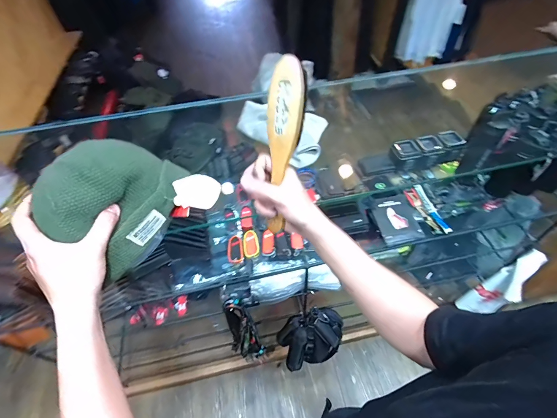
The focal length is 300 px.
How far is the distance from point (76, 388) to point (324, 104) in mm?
2611

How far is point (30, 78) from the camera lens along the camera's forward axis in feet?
6.377

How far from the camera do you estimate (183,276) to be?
3.110ft

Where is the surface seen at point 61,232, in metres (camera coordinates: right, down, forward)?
(-0.241, 0.027, 0.330)

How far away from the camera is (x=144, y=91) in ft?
7.765

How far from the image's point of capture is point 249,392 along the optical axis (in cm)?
137.8

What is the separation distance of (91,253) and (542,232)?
1.308m

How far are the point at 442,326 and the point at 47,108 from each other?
2.535 m

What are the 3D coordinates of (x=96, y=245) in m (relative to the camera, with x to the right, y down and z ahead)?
(-0.204, 0.041, 0.333)

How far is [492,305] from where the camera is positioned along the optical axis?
47.42 inches

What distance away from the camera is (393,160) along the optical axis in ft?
3.122

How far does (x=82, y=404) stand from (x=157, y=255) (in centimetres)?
51.3

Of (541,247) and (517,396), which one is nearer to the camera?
(517,396)

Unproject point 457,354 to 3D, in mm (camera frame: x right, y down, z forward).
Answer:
(198, 160, 328)

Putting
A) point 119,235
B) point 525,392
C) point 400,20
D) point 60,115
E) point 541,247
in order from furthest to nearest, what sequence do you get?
point 400,20, point 60,115, point 541,247, point 119,235, point 525,392

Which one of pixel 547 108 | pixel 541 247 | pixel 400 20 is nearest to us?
pixel 547 108

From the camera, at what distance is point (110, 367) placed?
12.35 inches

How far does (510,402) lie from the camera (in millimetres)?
210

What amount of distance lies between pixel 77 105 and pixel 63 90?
12.7 cm

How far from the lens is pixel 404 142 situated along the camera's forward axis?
95.5cm

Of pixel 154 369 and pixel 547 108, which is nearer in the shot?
pixel 547 108

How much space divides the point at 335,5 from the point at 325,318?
2.174 metres

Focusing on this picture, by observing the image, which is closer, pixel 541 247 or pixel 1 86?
pixel 541 247
